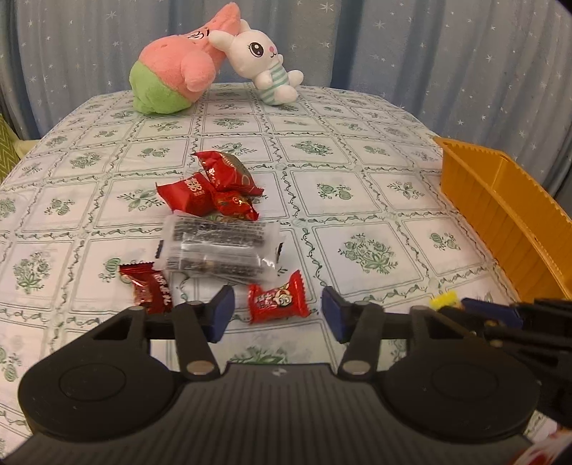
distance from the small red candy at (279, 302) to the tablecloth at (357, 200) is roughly 165 mm
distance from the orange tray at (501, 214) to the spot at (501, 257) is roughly 54 mm
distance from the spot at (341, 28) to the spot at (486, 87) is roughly 519 mm
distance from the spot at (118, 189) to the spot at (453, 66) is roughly 950 mm
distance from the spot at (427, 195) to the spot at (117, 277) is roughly 355 mm
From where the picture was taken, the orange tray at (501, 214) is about 211 mm away.
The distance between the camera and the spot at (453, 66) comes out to 611 mm.
